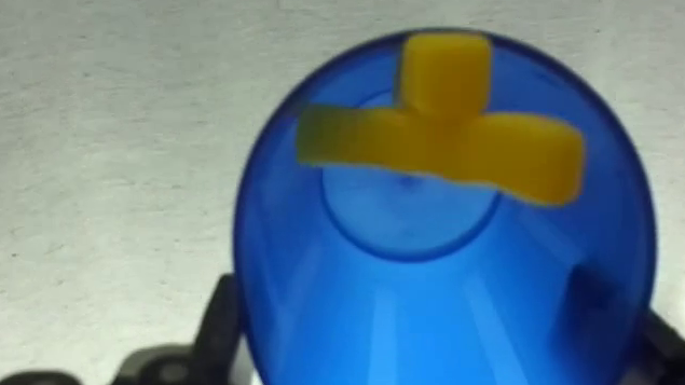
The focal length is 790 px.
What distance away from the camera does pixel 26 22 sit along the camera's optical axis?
98.2 centimetres

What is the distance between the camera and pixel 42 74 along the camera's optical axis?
1013 mm

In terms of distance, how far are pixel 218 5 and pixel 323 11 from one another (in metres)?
0.149

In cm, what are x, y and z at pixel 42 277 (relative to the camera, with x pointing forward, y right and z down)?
(112.1, -44.0, 12.5)

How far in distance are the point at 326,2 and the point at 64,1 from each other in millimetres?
356

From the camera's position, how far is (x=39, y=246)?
1100 millimetres

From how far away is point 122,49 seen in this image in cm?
103.7

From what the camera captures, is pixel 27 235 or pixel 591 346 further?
pixel 27 235

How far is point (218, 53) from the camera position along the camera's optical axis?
108.6cm

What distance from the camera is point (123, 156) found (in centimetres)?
109.3

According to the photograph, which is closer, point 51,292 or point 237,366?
point 237,366

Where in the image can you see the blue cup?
[432, 302]

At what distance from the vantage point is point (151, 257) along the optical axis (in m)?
1.170

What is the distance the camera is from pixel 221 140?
113.7 centimetres

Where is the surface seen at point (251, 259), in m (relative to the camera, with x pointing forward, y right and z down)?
(0.137, -0.016, 0.012)

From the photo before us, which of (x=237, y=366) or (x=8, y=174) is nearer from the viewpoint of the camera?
(x=237, y=366)

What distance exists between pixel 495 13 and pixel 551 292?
110.4cm

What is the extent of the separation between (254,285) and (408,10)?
1063mm
